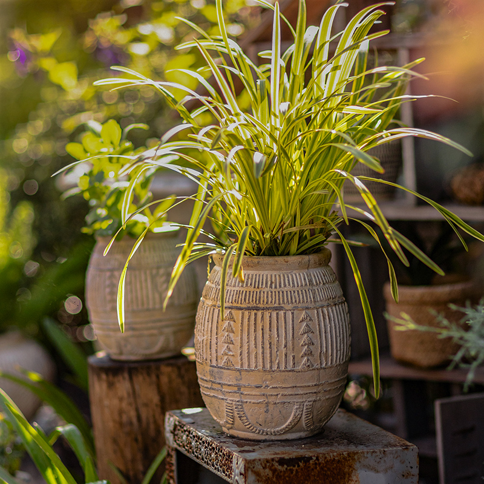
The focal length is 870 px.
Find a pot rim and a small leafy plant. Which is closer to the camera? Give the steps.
Pot rim: at (279, 262), depth ≈ 117.5 cm
Small leafy plant: at (112, 181), depth ≈ 154.0 cm
Depths: 117.5 < 154.0
Closer to the camera: pot rim
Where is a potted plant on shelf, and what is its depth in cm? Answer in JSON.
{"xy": [111, 258], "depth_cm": 154.0}
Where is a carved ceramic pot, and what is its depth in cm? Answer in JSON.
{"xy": [273, 347], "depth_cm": 114.9}
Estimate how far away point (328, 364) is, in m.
1.169
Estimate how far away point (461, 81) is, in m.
1.716
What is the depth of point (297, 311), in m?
1.156
